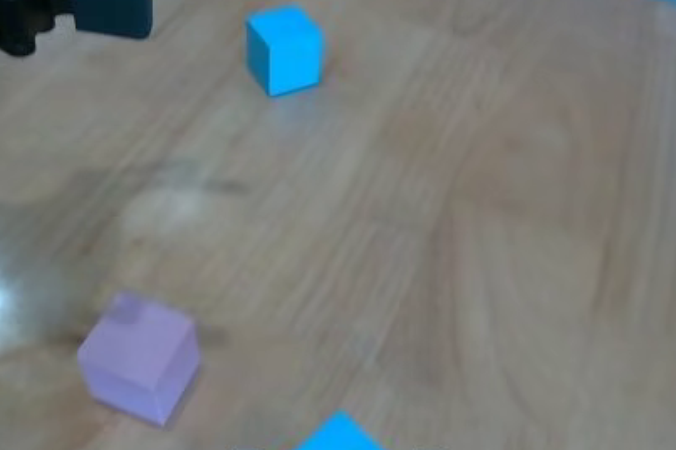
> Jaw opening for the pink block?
4.0 cm
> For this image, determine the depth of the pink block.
22.4 cm
